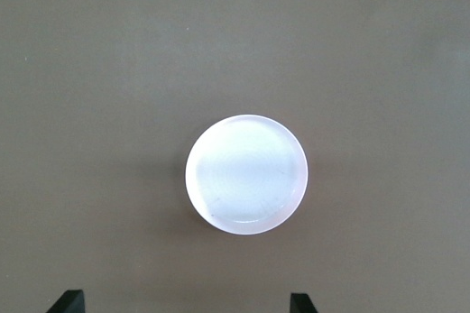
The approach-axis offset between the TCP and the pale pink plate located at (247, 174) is 38.4 cm.
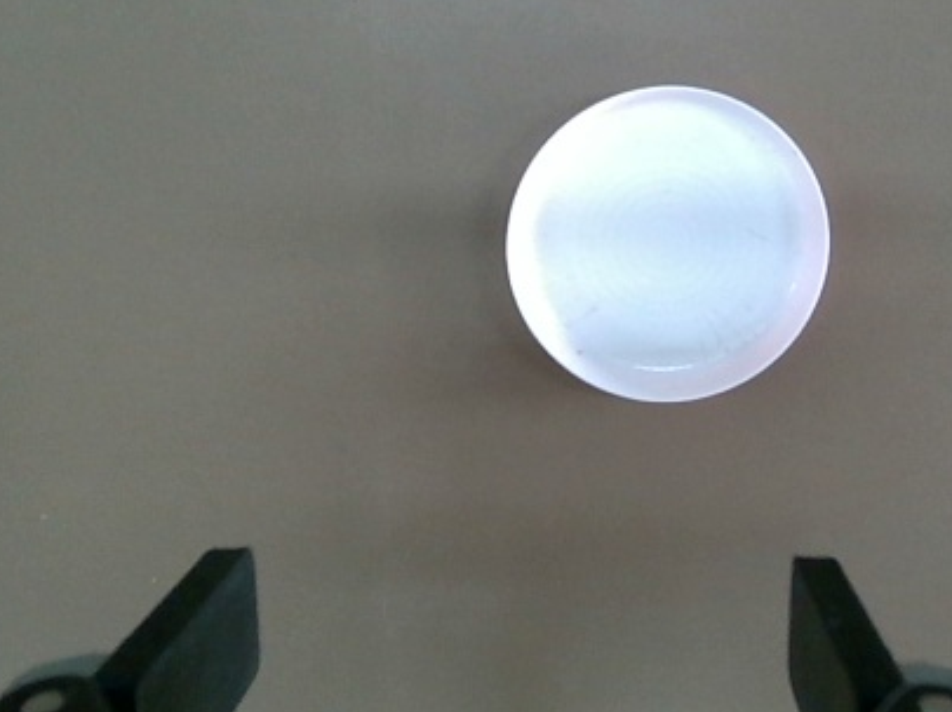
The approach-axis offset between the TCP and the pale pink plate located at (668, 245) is 37.8 cm.
